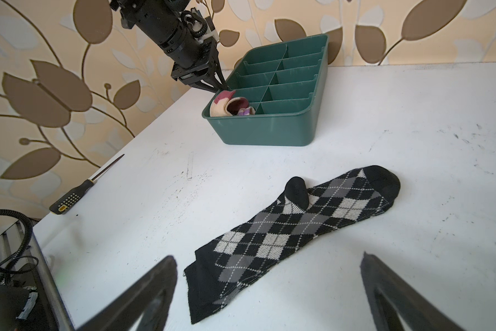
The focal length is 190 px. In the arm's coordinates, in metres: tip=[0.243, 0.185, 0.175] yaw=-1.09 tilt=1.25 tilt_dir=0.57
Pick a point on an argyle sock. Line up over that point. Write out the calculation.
Argyle sock: pixel (306, 213)
Spot straight below the gripper: (307, 313)
Gap right in the picture ≈ 0.017 m
Gap up in the picture ≈ 0.105 m
Picture right, in the arm's axes = (cos(yaw), sin(yaw)) = (cos(-1.09), sin(-1.09)) = (0.462, -0.887)
Picture up, in the arm's axes = (-sin(yaw), cos(yaw)) = (0.887, 0.462)
Move = gap right * picture right + gap up * picture up = 0.017 * (0.462, -0.887) + 0.105 * (0.887, 0.462) = (0.101, 0.033) m
Goal = tip + move = (0.243, 0.185) + (0.101, 0.033) = (0.344, 0.218) m
Distance to move = sqrt(0.101^2 + 0.033^2) = 0.106 m
Lined up already (within 0.02 m)? 0.106 >= 0.02, so no
